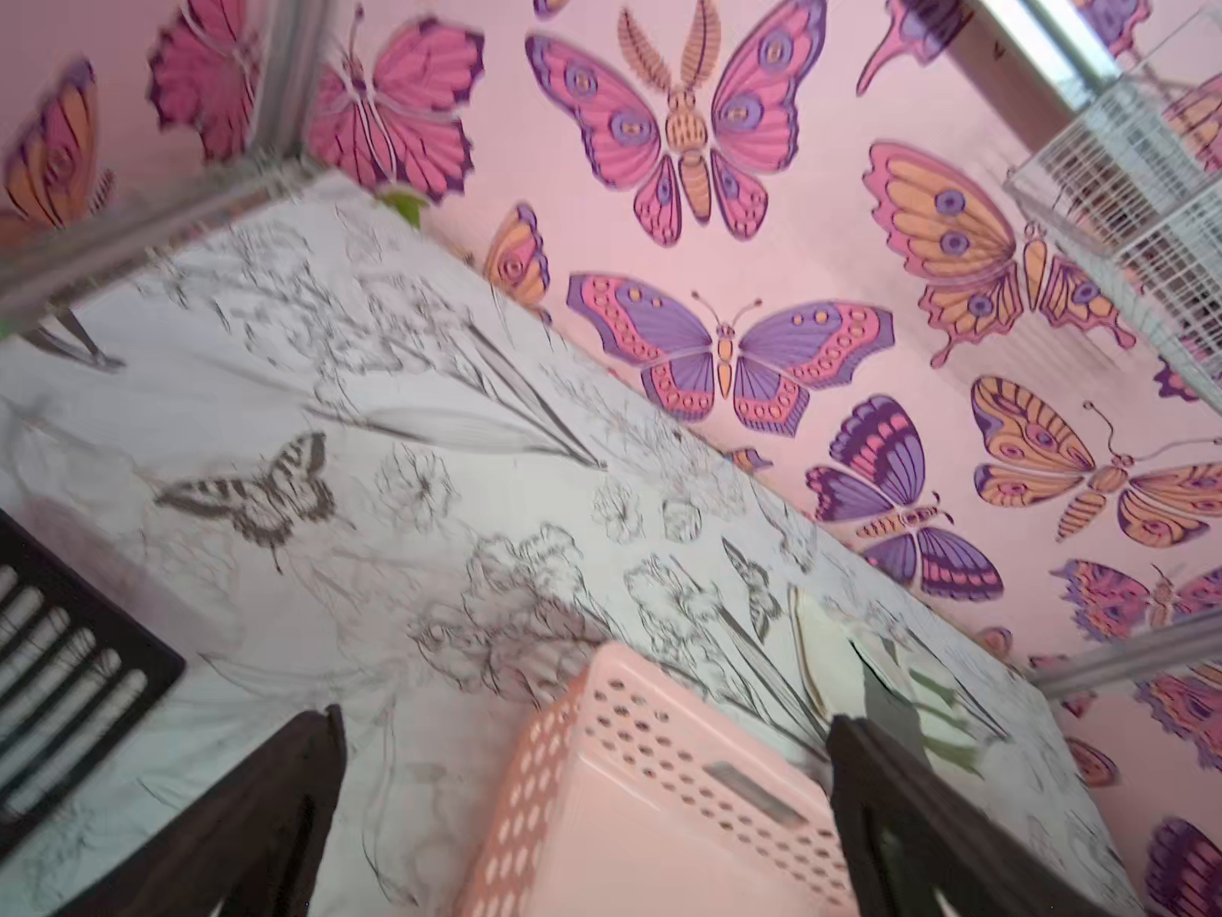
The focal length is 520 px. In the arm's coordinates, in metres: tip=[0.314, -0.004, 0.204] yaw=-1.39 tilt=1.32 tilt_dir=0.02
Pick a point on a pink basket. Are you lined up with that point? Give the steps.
Pink basket: pixel (653, 816)
Spot straight below the gripper: (325, 890)
Gap right in the image ≈ 0.169 m
Gap up in the image ≈ 0.043 m
Image right, in the arm's axes = (cos(yaw), sin(yaw)) = (cos(-1.39), sin(-1.39)) = (0.180, -0.984)
Image up, in the arm's axes = (-sin(yaw), cos(yaw)) = (0.984, 0.180)
Move = gap right * image right + gap up * image up = 0.169 * (0.180, -0.984) + 0.043 * (0.984, 0.180) = (0.073, -0.159) m
New position = tip + move = (0.314, -0.004) + (0.073, -0.159) = (0.387, -0.163) m
Distance to move = sqrt(0.073^2 + (-0.159)^2) = 0.175 m
Lined up (within 0.02 m)? 0.175 >= 0.02, so no
